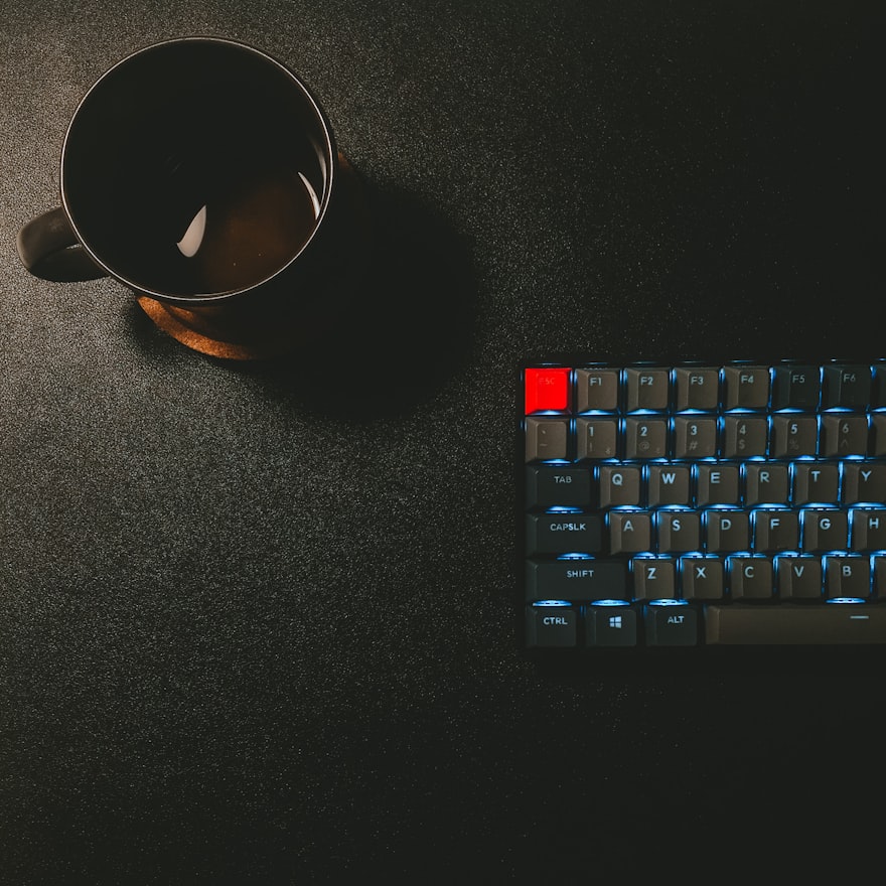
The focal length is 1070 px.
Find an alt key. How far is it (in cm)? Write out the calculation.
Location: (672, 625)
Edge pixels: (645, 623), (698, 627)
Size in pixels = √((698 - 645)² + (627 - 623)²) = 53 px
Actual size ≈ 2.0 cm
Depth = focal length × actual size / size in pixels = 1070 × 2.0 / 53 = 40.4 cm
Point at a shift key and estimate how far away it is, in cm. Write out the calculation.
Location: (576, 580)
Edge pixels: (526, 580), (626, 579)
Size in pixels = √((626 - 526)² + (580 - 579)²) = 100 px
Actual size ≈ 3.9 cm
Depth = focal length × actual size / size in pixels = 1070 × 3.9 / 100 = 41.7 cm
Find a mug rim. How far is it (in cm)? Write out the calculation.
Location: (208, 295)
Edge pixels: (106, 271), (299, 78)
Size in pixels = √((299 - 106)² + (271 - 78)²) = 273 px
Actual size ≈ 9.3 cm
Depth = focal length × actual size / size in pixels = 1070 × 9.3 / 273 = 36.5 cm
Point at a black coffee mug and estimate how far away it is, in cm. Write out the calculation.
Location: (192, 179)
Edge pixels: (20, 231), (331, 140)
Size in pixels = √((331 - 20)² + (231 - 140)²) = 324 px
Actual size ≈ 12.3 cm
Depth = focal length × actual size / size in pixels = 1070 × 12.3 / 324 = 40.6 cm
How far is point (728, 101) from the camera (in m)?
0.445
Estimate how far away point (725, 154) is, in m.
0.444
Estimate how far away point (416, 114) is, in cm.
44.3
